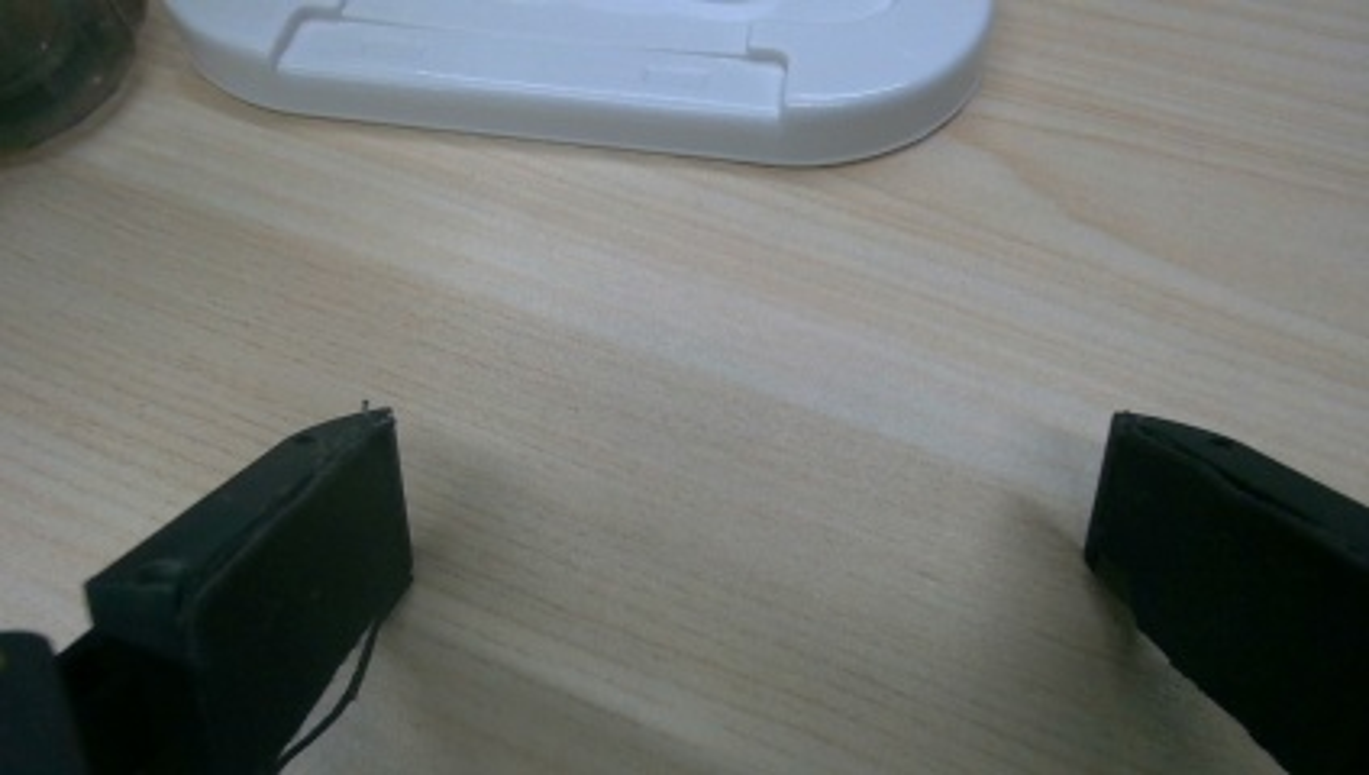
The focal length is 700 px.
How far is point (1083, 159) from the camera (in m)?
0.131
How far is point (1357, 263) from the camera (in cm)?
12.0
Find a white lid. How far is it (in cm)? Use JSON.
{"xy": [773, 82], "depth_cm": 12.5}
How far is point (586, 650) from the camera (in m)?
0.092
